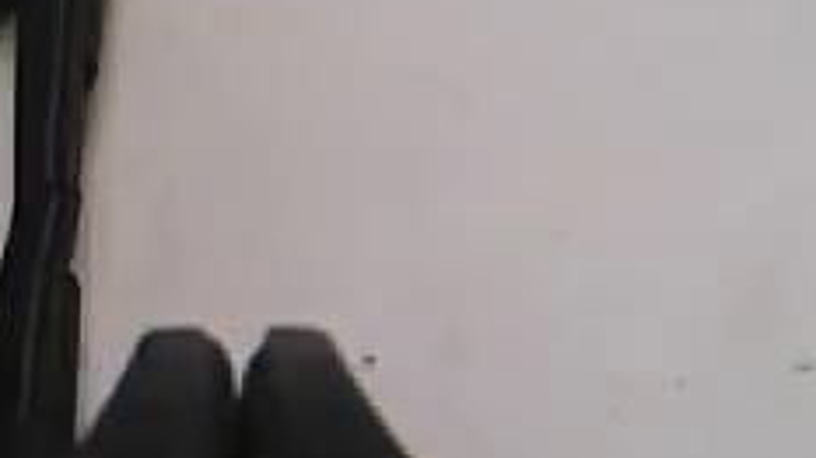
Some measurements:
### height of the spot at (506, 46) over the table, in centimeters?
Around 0.0 centimeters.

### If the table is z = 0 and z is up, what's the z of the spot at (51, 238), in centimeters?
Around 3.4 centimeters.

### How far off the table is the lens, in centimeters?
Around 35.6 centimeters.

